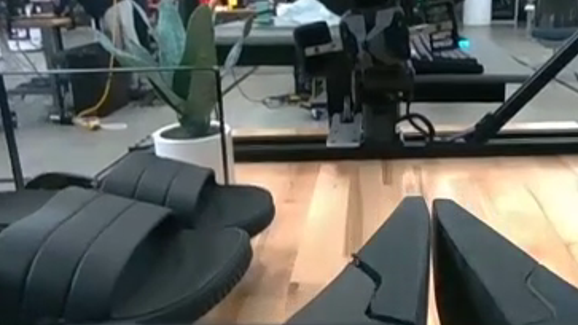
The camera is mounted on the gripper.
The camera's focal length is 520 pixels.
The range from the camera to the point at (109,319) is 365 mm.
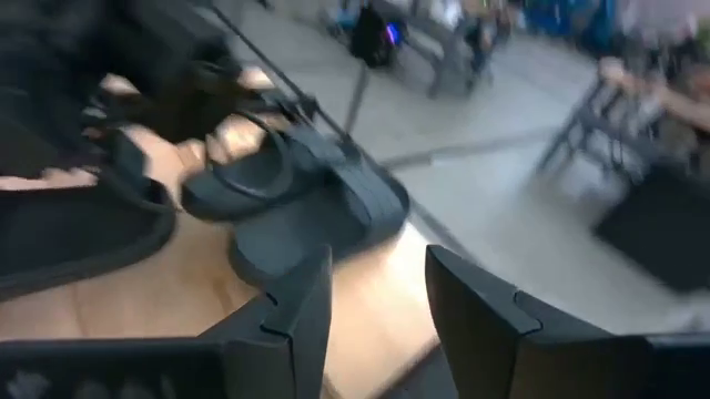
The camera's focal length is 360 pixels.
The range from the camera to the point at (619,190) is 2832 mm.
